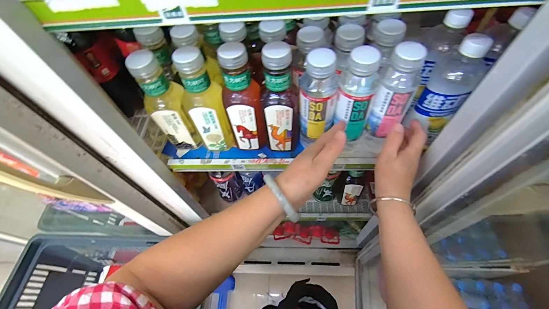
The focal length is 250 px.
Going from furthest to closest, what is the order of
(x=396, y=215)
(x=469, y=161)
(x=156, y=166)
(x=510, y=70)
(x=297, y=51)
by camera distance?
(x=156, y=166)
(x=297, y=51)
(x=396, y=215)
(x=469, y=161)
(x=510, y=70)

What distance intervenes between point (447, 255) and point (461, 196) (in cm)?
84.3

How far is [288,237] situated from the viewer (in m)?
0.911

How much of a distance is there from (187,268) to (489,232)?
1.101 metres

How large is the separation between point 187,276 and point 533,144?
1.205 feet

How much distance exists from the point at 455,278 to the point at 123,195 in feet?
4.072

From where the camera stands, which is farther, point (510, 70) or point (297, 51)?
point (297, 51)

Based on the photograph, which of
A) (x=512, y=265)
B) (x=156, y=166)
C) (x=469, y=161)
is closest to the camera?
(x=469, y=161)

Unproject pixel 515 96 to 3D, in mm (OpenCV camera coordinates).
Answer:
(228, -55, 238)

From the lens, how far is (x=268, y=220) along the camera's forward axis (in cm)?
31.1

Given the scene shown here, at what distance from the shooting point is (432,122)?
15.97 inches

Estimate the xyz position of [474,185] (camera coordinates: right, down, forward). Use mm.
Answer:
(243, 38, 306)

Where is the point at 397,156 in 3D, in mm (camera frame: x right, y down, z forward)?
(176, 2, 360)

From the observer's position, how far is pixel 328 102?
1.237ft

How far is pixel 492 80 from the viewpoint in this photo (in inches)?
10.48

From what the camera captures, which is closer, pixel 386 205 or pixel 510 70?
pixel 510 70

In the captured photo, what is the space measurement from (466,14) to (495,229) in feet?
2.886

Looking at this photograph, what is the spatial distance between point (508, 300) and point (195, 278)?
3.855 feet

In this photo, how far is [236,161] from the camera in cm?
47.2

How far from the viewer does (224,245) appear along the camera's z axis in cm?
30.0

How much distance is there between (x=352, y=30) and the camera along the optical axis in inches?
14.25

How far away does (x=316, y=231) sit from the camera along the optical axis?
0.819 m

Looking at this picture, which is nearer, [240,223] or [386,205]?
[240,223]
